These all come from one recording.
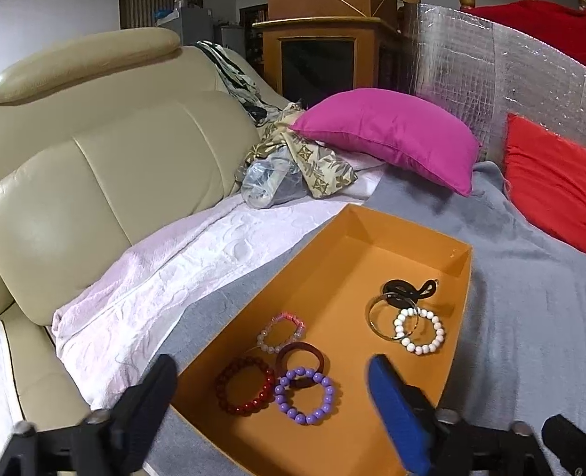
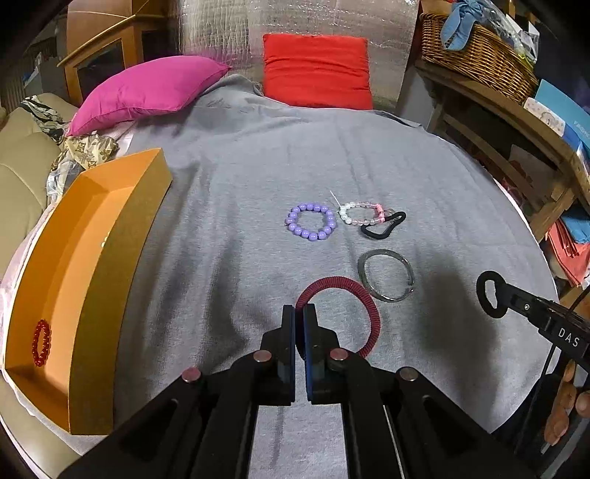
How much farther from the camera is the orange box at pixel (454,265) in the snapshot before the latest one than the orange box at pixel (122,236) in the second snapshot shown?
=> 0.183 m
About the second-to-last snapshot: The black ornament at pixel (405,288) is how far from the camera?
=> 0.344 m
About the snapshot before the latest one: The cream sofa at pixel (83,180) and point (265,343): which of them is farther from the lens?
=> The cream sofa at pixel (83,180)
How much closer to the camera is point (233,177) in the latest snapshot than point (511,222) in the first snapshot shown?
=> 0.201 m
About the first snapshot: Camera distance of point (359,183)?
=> 0.632 m
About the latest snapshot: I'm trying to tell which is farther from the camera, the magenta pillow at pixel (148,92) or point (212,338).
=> The magenta pillow at pixel (148,92)
